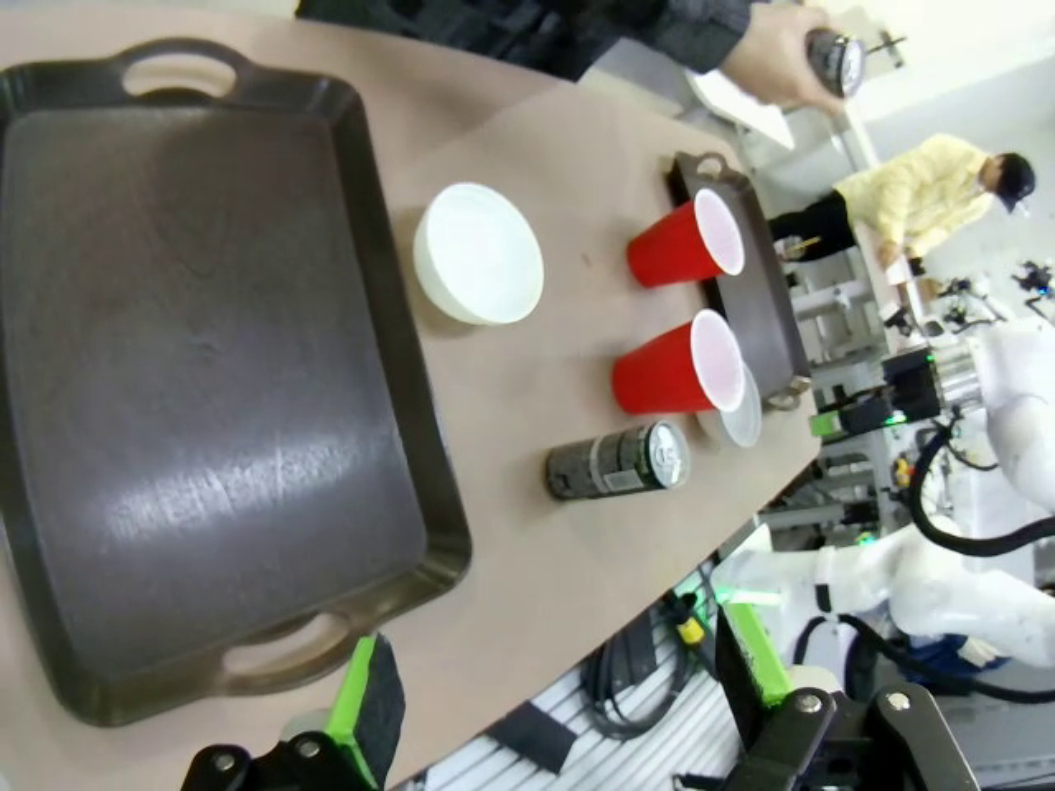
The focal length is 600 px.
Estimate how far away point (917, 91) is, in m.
2.928
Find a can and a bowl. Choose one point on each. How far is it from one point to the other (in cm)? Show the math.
Can: pixel (647, 457), depth ≈ 42.2 cm
Bowl: pixel (478, 256), depth ≈ 43.1 cm
Gap in the image plane ≈ 19.1 cm
Depth gap = 43.1 − 42.2 = 0.9 cm
Straight-line distance = √(gap in the image plane² + depth gap²) = √(19.1² + 0.9²) = 19.1 cm
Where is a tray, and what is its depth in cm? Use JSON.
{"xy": [225, 468], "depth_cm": 31.8}
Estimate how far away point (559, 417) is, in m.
0.530
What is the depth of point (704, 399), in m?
0.523
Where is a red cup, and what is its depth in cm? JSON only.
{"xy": [698, 243], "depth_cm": 59.2}
